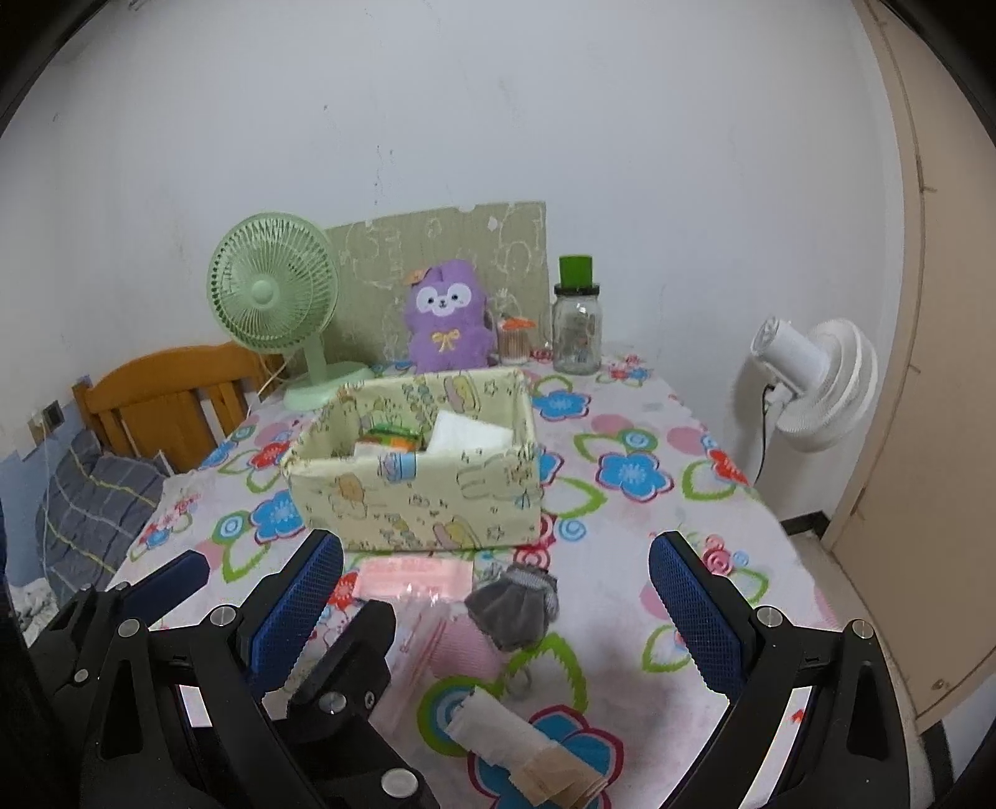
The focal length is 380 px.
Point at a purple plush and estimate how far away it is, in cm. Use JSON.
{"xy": [444, 313], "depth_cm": 58.5}
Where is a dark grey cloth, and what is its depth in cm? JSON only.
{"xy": [513, 610], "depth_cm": 21.9}
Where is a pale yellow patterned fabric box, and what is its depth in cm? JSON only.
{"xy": [399, 501], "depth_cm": 27.0}
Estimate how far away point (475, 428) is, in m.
0.337
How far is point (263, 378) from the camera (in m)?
0.701
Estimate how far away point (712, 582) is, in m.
0.078
